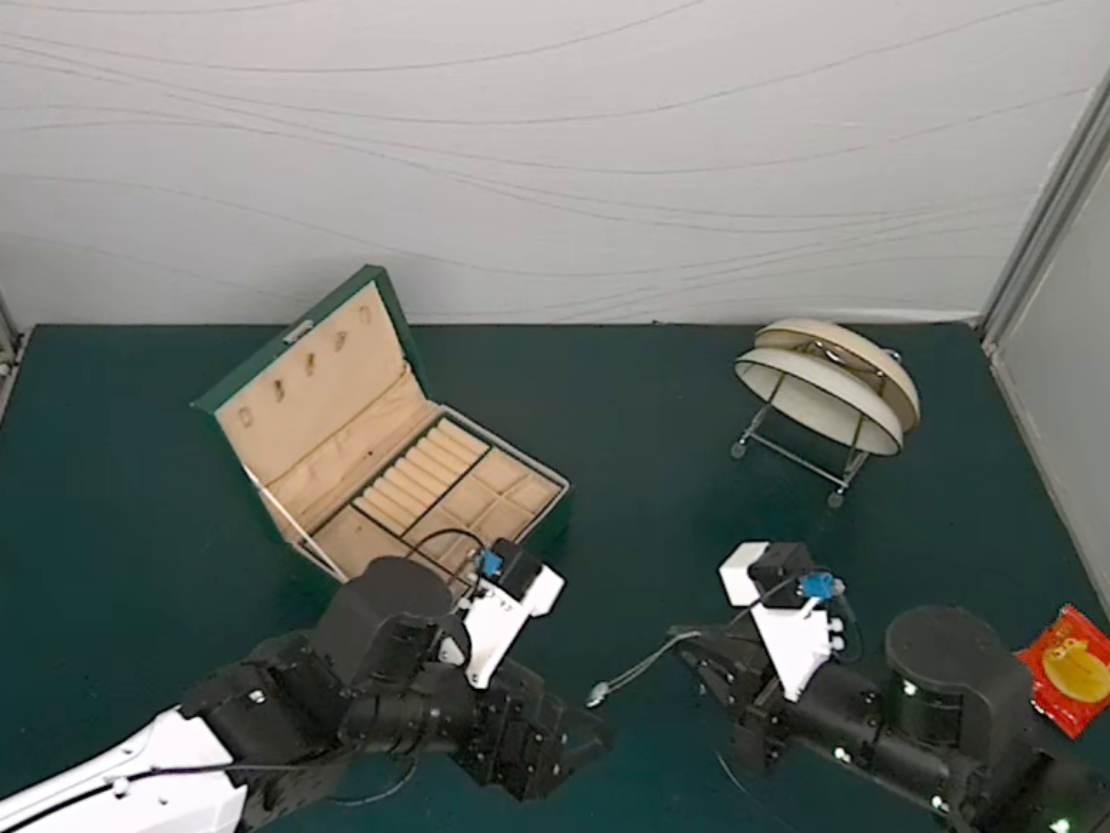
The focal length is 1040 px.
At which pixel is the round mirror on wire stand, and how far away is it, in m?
(835, 399), 0.945 m
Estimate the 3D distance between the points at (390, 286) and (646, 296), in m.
0.369
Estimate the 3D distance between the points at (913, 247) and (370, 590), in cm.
87.5
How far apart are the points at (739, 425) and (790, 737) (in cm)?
49.2
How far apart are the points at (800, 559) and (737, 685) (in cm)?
10.7
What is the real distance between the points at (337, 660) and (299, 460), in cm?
42.2
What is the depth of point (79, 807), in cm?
49.5
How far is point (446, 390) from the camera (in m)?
1.094
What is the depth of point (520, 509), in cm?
101.4
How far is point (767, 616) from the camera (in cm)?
62.7
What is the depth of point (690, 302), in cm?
125.2
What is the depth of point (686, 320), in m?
1.262
